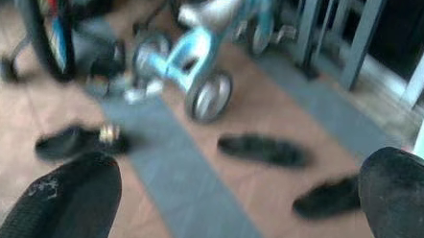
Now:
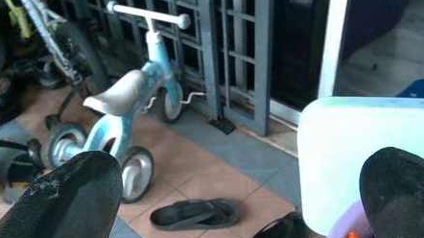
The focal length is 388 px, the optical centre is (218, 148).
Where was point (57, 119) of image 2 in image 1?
[144, 26]
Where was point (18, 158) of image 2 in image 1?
[103, 55]
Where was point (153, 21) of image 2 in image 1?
out of view
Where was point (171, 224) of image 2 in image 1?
[236, 151]
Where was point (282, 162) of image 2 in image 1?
[359, 122]
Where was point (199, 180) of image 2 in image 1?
[271, 118]
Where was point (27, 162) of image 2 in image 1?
[110, 61]
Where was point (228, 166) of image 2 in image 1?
[304, 112]
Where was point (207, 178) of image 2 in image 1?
[280, 118]
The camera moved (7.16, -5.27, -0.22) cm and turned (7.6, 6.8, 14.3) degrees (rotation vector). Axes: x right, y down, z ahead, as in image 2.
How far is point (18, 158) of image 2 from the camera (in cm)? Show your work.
Match in image 1: (103, 55)
Lens distortion: small
Without the rotation = (103, 55) rotated by (-7.6, -6.8, -14.3) degrees = (40, 142)
Parallax in x = 40 - 18 = 22 px
Pixels from centre = 40 - 218 = -178 px
Depth = (focal length * move right - pixels from centre * move ahead) / parallax = (388 * 7.16 - (-178) * (-0.22)) / 22 = (2778.08 - 39.16) / 22 = 2738.92 / 22 = 124.5 cm
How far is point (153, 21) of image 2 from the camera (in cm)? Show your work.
Match in image 1: out of view, so can't triangulate
Depth ~ 118.1 cm
